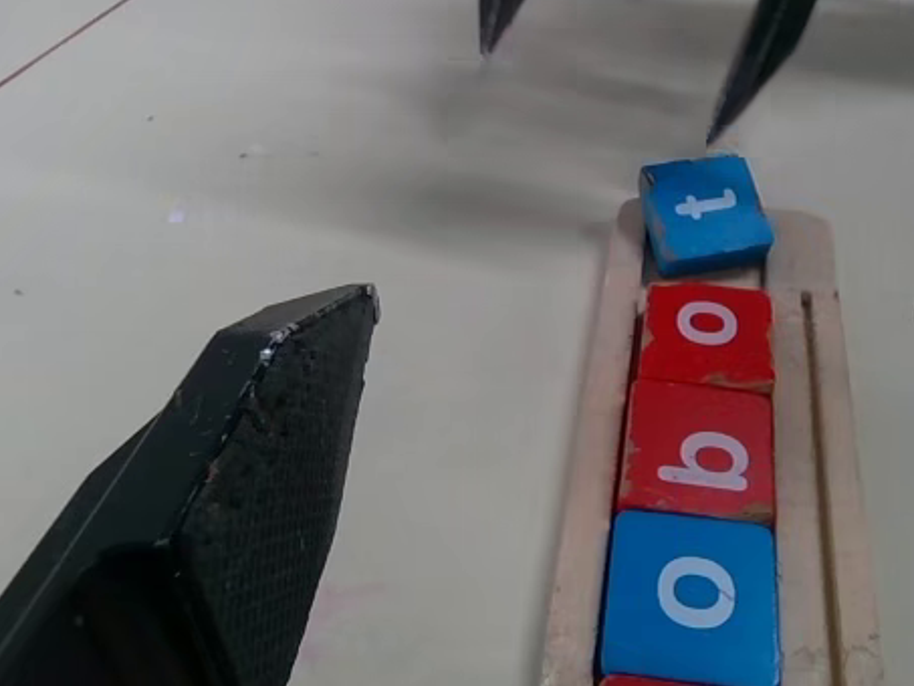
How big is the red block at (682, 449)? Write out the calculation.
True span: about 3.0 cm
Opposite edges: (627, 444), (771, 458)
Span in pixels = sqrt((771 - 627)^2 + (458 - 444)^2) = 145 px
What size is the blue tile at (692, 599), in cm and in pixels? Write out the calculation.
True span: about 3.0 cm
Opposite edges: (608, 590), (775, 609)
Span in pixels = sqrt((775 - 608)^2 + (609 - 590)^2) = 168 px
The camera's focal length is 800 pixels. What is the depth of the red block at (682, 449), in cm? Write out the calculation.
Depth = focal length * true span / span in pixels = 800 * 3.0 / 145 = 16.6 cm
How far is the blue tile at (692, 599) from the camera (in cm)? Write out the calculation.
Depth = focal length * true span / span in pixels = 800 * 3.0 / 168 = 14.3 cm
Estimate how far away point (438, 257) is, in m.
0.221
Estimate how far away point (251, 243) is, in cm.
22.2
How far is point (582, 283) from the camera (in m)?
0.215
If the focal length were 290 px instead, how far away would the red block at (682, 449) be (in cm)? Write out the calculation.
Depth = focal length * true span / span in pixels = 290 * 3.0 / 145 = 6.0 cm
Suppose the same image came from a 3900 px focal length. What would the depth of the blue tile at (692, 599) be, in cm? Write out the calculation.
Depth = focal length * true span / span in pixels = 3900 * 3.0 / 168 = 69.6 cm
